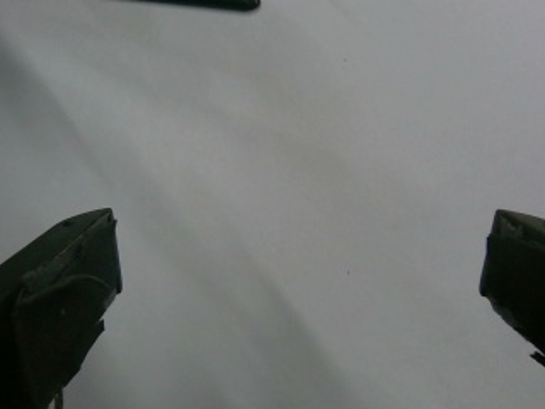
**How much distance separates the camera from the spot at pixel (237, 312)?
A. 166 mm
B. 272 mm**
A

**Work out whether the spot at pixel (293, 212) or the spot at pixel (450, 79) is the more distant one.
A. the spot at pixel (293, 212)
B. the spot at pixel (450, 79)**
B

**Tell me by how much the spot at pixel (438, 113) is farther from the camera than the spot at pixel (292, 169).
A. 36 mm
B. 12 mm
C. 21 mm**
A

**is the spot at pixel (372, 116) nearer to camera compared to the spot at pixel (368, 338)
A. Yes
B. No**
B

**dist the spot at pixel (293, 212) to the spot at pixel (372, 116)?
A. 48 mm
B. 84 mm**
B

